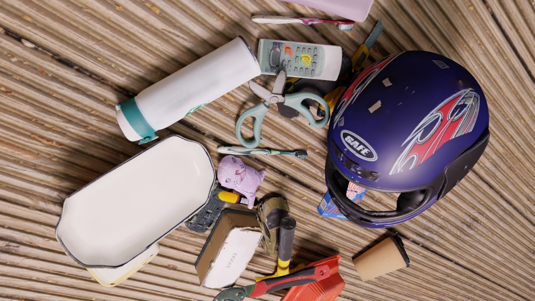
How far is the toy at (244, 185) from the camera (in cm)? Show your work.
Opposite edges: (218, 165), (259, 185)
Physical span across the line of sight ≈ 8.5 cm
Span in the image = √((259 - 218)² + (185 - 165)²) = 46 px
Focal length ≈ 380 px
Depth = focal length × physical span / span in the image = 380 × 8.5 / 46 = 70.2 cm
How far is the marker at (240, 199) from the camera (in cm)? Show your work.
Opposite edges: (217, 194), (257, 204)
Physical span across the line of sight ≈ 7.9 cm
Span in the image = √((257 - 217)² + (204 - 194)²) = 41 px
Depth = focal length × physical span / span in the image = 380 × 7.9 / 41 = 73.2 cm
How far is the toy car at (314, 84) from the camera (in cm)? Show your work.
Opposite edges: (277, 108), (351, 59)
Physical span across the line of sight ≈ 15.4 cm
Span in the image = √((351 - 277)² + (108 - 59)²) = 89 px
Depth = focal length × physical span / span in the image = 380 × 15.4 / 89 = 65.8 cm
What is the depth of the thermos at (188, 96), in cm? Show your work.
Opposite edges: (121, 129), (254, 55)
Physical span across the line of sight ≈ 23.2 cm
Span in the image = √((254 - 121)² + (129 - 55)²) = 152 px
Depth = focal length × physical span / span in the image = 380 × 23.2 / 152 = 58.0 cm
